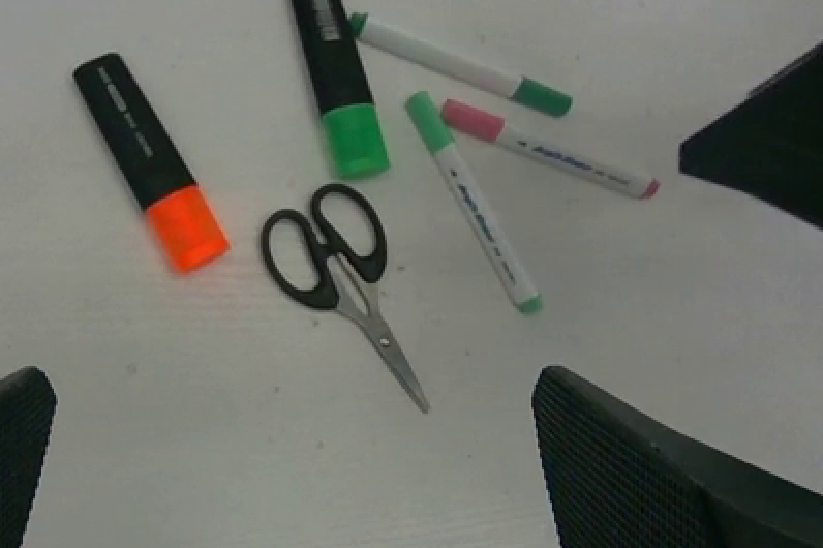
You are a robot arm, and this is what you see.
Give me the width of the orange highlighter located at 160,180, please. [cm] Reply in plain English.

It's about 2.6 centimetres across.

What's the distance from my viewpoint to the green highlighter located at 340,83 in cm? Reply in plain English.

The depth is 38.1 centimetres.

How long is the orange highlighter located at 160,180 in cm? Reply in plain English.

Maybe 10.5 centimetres.

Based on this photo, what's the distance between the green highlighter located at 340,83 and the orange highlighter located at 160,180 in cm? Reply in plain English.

~9.8 centimetres

